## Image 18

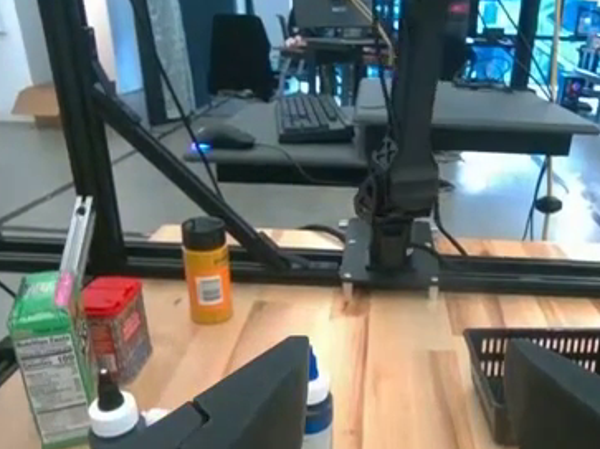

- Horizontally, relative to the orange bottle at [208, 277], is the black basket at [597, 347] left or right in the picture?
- right
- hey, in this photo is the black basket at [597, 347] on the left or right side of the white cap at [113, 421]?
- right
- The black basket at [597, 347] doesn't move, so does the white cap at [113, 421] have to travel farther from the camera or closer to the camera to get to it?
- farther
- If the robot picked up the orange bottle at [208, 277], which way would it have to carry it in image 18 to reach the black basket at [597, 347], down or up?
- down
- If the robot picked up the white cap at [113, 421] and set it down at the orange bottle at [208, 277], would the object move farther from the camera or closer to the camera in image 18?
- farther
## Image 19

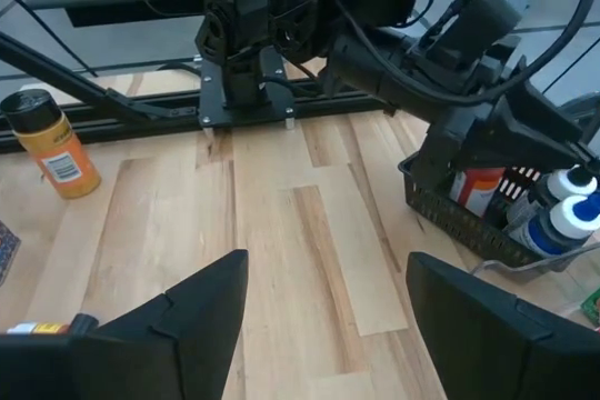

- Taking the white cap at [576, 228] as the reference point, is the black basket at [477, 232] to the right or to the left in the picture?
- left
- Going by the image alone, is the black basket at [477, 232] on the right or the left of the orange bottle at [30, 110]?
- right
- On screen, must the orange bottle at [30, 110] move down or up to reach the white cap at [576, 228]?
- down
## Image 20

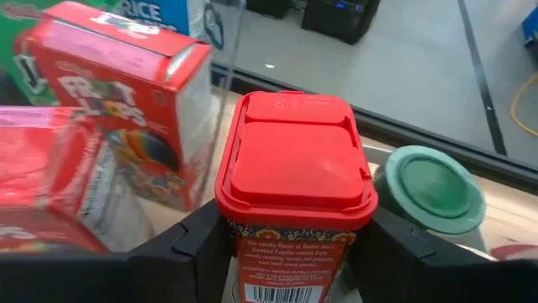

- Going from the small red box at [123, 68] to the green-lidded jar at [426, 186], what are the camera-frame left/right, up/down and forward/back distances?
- right by 5.4 inches, down by 2.1 inches, forward by 0.0 inches
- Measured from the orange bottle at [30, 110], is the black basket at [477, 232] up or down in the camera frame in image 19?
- down
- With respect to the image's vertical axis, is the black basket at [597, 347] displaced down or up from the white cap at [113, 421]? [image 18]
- up
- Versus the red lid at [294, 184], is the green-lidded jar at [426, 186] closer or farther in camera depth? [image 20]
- farther
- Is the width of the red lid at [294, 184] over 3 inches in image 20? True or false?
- false
